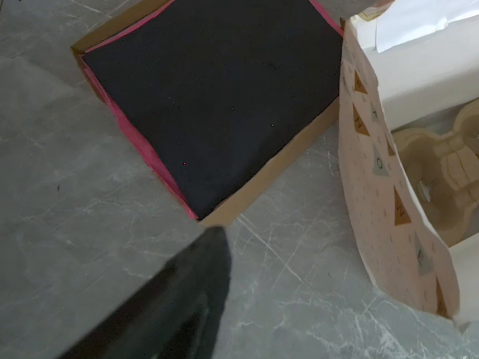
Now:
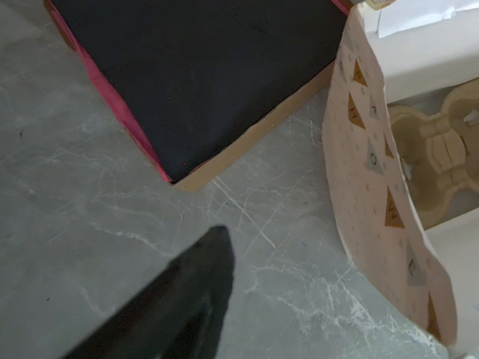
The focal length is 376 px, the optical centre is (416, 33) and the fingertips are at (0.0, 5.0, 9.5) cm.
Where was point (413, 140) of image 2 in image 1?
[428, 160]
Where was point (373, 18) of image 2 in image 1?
[367, 30]
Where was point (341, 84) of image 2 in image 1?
[346, 98]
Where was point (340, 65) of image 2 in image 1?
[344, 81]
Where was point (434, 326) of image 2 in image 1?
[442, 307]
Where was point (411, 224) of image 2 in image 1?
[415, 215]
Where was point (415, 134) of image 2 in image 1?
[429, 154]
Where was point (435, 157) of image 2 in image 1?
[451, 174]
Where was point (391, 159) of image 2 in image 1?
[393, 158]
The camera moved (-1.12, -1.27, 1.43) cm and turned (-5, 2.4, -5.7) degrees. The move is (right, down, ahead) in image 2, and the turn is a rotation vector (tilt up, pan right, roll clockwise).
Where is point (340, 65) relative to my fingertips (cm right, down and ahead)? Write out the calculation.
Match in image 1: (344, 81)
Lens distortion: small, but non-square pixels can throw off triangulation
Estimated depth ≈ 20.6 cm
Right of the camera = (x - centre x) × depth / focal length = (340 - 416) × 20.6 / 376 = -4.2 cm
Down from the camera = (y - centre y) × depth / focal length = (65 - 33) × 20.6 / 376 = 1.8 cm
From the fingertips = (right, down, depth) - fingertips = (-4.2, 1.8, 20.6) - (0.0, 5.0, 9.5) = (-4.2, -3.2, 11.1) cm
Would closing now pinch that exact spot? no
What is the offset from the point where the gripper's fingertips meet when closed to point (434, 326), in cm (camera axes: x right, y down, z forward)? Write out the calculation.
Match in image 1: (442, 307)
Lens distortion: small
With the camera's turn undone = (442, 307) rotated by (5, -2.4, 5.7) degrees = (401, 260)
Shift in y = 260 - 326 = -66 px
Pixels from centre = 260 - 33 = 227 px
Depth = (focal length × move down - pixels from centre × move ahead) / shift = (376 × (-1.27) - 227 × 1.43) / (-66) = (-477.52 - 324.61) / (-66) = -802.13 / (-66) = 12.2 cm
Right of the camera ≈ 0.6 cm
Down from the camera ≈ 8.9 cm
From the fingertips = (right, down, depth) - fingertips = (0.6, 8.9, 12.2) - (0.0, 5.0, 9.5) = (0.6, 3.9, 2.7) cm
Would closing now pinch that exact spot? no
